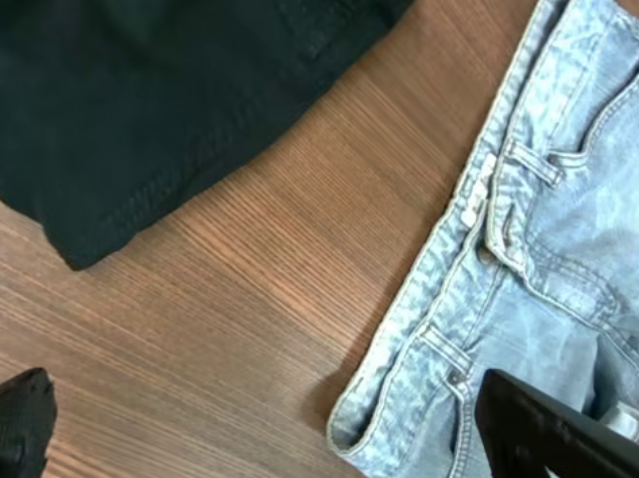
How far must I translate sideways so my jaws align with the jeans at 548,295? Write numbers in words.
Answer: right: twenty centimetres
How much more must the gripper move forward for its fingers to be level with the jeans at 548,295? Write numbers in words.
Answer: nineteen centimetres
